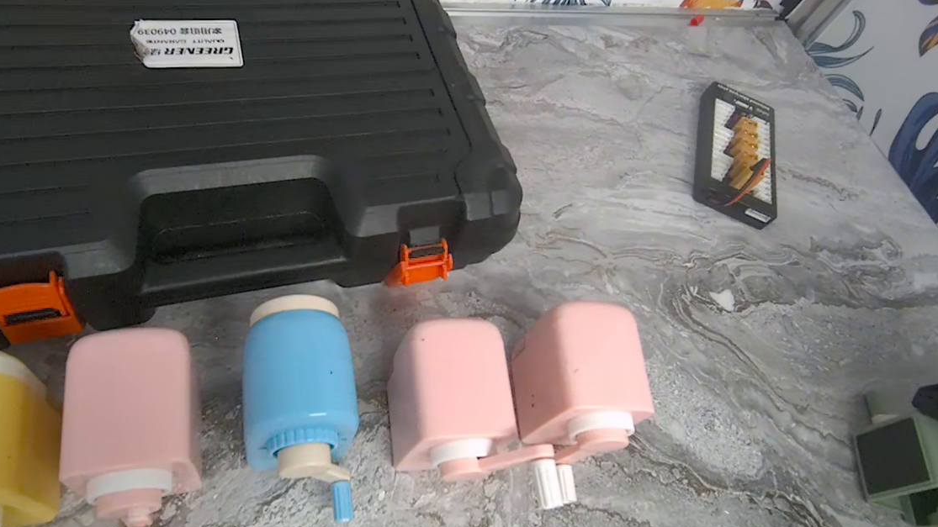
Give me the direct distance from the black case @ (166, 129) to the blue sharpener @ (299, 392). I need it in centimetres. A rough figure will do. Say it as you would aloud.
Seventeen centimetres
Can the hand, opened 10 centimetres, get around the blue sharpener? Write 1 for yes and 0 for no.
1
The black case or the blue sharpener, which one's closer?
The blue sharpener
